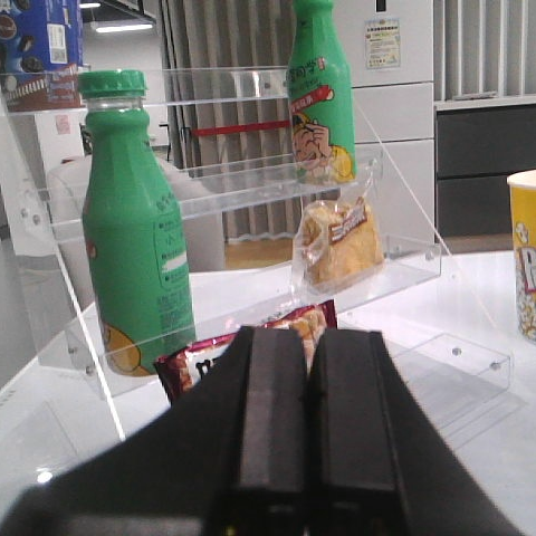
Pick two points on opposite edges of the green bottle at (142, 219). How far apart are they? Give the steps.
Real span ≈ 6.2 cm
Edges: (84, 228), (180, 214)
Apparent span = √((180 - 84)² + (228 - 214)²) = 97 px
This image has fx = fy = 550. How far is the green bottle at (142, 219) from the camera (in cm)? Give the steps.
Depth = focal length · real span / apparent span = 550 · 6.2 / 97 = 35.2 cm
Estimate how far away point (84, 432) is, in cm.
50.7
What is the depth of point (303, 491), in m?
0.073
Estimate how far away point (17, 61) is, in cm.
42.1
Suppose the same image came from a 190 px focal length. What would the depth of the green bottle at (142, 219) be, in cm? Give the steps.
Depth = focal length · real span / apparent span = 190 · 6.2 / 97 = 12.1 cm
